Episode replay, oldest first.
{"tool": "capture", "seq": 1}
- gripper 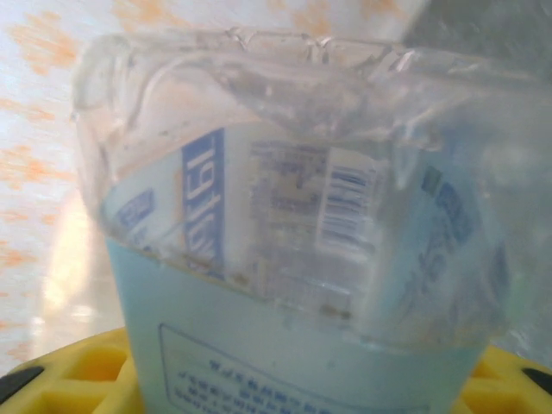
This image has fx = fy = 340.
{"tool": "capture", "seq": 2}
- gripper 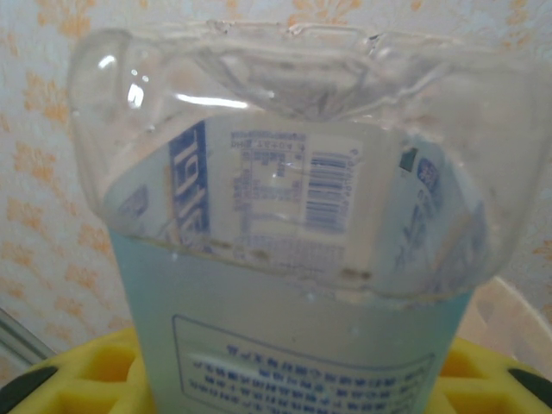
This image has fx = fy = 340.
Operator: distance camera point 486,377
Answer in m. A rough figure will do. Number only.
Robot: 0.06
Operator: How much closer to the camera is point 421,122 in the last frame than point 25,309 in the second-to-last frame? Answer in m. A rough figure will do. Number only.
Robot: 0.18
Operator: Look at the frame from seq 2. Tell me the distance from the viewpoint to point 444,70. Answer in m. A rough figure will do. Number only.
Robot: 0.29
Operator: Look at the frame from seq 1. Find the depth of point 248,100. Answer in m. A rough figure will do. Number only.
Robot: 0.24
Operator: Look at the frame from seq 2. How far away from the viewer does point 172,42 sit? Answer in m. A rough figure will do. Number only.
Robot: 0.30
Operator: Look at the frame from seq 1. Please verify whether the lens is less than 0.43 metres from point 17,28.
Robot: Yes
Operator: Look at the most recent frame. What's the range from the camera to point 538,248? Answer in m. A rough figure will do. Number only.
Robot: 0.39
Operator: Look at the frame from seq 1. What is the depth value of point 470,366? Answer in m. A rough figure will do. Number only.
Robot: 0.06
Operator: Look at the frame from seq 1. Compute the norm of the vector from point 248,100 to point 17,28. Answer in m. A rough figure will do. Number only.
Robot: 0.24
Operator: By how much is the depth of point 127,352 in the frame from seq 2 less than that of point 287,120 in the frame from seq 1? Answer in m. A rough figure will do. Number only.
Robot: 0.16
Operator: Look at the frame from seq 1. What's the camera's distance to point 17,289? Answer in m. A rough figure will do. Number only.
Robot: 0.47
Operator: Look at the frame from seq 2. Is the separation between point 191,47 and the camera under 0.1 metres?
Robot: No
